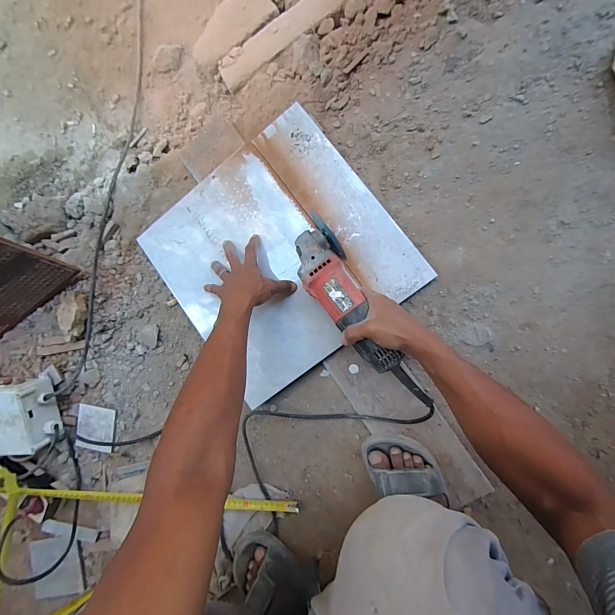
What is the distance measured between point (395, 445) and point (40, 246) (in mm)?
809

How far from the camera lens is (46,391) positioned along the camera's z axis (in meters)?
0.60

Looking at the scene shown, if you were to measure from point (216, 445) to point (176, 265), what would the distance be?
0.39m

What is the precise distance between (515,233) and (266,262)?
420 mm

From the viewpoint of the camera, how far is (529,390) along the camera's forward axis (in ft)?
1.62

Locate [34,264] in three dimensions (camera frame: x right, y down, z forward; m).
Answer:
(-0.492, -0.078, 0.542)

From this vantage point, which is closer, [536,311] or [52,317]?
[536,311]

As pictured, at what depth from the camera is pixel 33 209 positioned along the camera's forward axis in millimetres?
625

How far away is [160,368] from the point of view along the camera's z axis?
0.61 meters

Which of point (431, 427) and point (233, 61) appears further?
point (233, 61)

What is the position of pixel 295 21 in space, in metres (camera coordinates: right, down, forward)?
(-0.024, -0.561, 0.591)

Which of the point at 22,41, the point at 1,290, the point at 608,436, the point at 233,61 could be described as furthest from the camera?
the point at 22,41

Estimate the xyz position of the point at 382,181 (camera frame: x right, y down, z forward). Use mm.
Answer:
(131, -222, 530)

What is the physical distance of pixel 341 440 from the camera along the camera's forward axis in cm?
54.8

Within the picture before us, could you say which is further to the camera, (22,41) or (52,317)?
(22,41)

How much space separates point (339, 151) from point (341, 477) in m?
0.59

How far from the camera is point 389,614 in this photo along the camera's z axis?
0.520 feet

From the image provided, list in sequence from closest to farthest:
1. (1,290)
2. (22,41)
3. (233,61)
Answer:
(1,290) < (233,61) < (22,41)

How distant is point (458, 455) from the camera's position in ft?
1.65

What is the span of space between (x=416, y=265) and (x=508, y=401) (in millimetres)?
248

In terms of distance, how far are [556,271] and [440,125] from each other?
30.6cm

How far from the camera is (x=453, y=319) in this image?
1.690ft

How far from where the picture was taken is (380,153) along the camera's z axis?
1.743 feet
